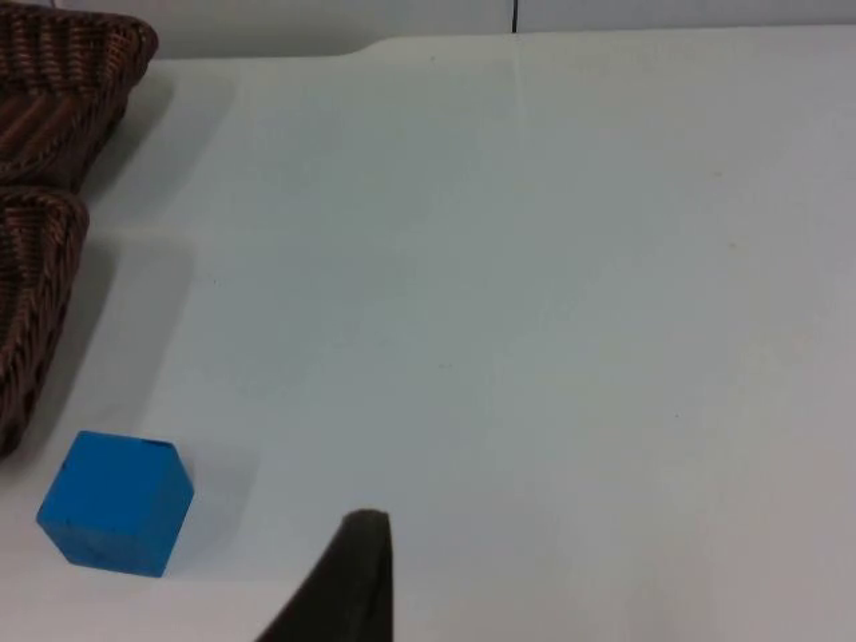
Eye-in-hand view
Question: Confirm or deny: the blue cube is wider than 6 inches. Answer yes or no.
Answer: No

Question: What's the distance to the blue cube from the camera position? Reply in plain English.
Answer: From the viewpoint of this photo, the blue cube is 15.1 inches away.

